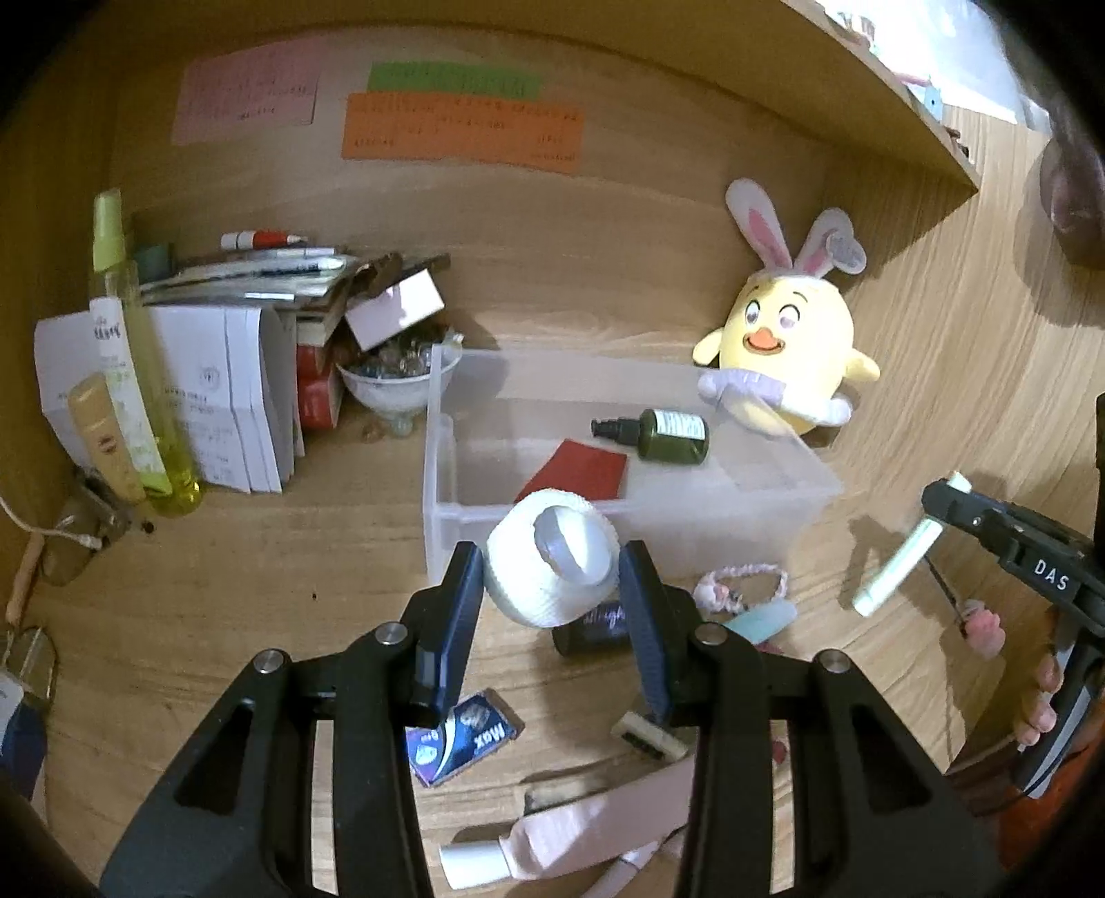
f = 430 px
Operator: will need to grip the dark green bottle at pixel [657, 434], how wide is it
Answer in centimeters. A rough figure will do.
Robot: 4 centimeters
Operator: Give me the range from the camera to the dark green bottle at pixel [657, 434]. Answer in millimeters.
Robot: 323 millimeters
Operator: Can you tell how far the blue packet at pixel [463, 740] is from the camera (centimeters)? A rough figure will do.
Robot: 15 centimeters
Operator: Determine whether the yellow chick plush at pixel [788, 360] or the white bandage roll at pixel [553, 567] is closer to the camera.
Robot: The white bandage roll
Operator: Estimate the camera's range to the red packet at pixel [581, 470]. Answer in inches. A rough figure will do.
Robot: 12 inches
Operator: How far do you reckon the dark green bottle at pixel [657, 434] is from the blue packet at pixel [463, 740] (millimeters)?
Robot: 252 millimeters
